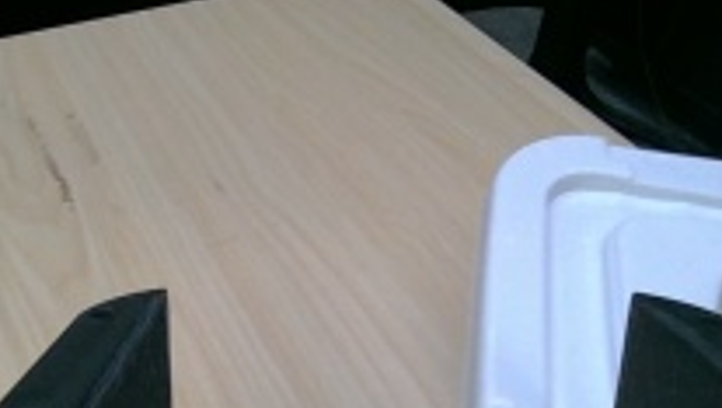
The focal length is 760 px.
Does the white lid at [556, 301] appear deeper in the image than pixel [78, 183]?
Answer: no
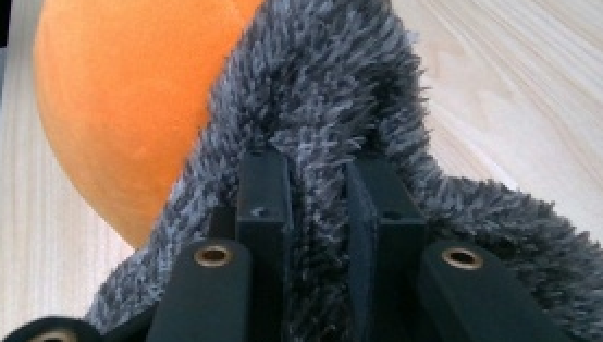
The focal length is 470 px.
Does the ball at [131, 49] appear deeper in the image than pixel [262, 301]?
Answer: yes
